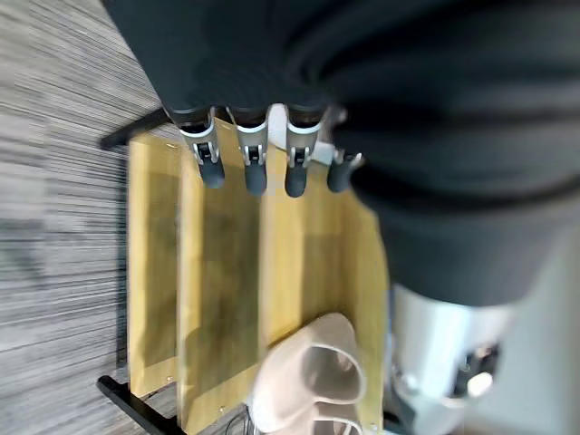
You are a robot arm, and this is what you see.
Q: What distance separates the spot at pixel x=279, y=369 from the camera?
Options: 7.3 cm | 72.5 cm | 33.8 cm | 15.7 cm
A: 33.8 cm
Q: How far does the spot at pixel x=95, y=307 lie from the point of view of this shot?
Options: 89.5 cm | 39.3 cm | 59.3 cm
A: 59.3 cm
Q: Estimate the camera's range to the spot at pixel x=13, y=91.
Options: 47.2 cm | 86.2 cm
A: 47.2 cm
Q: what is the distance from camera to the spot at pixel x=306, y=346 minus the distance to the spot at pixel x=179, y=49
Options: 31.4 cm | 53.1 cm
A: 31.4 cm
